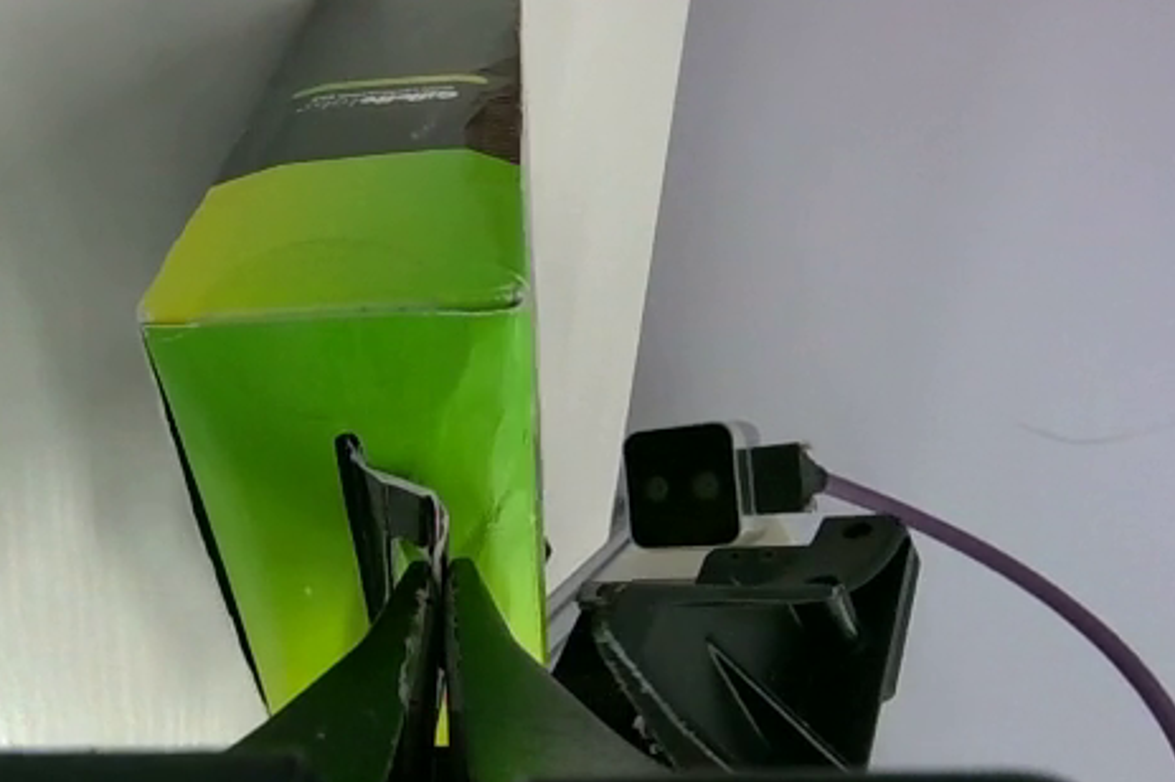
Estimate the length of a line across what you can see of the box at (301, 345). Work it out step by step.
Actual span ≈ 5.3 cm
Opposite edges: (147, 352), (533, 335)
Apparent span = √((533 - 147)² + (352 - 335)²) = 386 px
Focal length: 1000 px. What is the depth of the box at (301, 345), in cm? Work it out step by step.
Depth = focal length · actual span / apparent span = 1000 · 5.3 / 386 = 13.7 cm
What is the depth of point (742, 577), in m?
0.285
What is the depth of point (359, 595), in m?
0.159
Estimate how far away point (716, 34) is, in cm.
58.3
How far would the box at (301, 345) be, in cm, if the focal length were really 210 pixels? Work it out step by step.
Depth = focal length · actual span / apparent span = 210 · 5.3 / 386 = 2.9 cm
